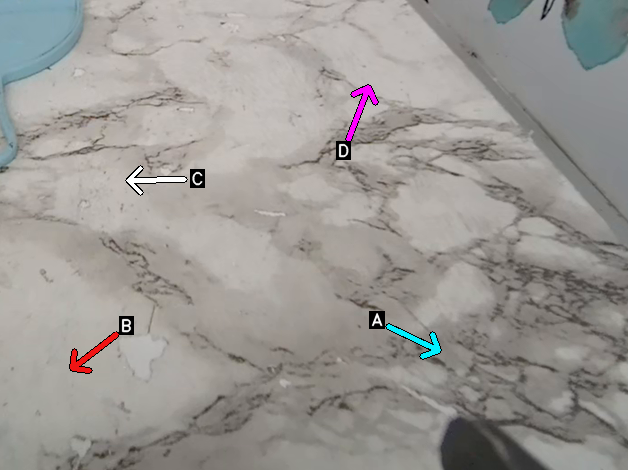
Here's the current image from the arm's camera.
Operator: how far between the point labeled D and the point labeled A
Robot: ~14.9 cm
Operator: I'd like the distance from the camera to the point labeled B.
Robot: ~19.5 cm
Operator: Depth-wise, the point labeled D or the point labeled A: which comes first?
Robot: the point labeled A
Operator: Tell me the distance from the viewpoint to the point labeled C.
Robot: ~25.1 cm
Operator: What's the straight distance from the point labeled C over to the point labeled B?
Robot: ~8.4 cm
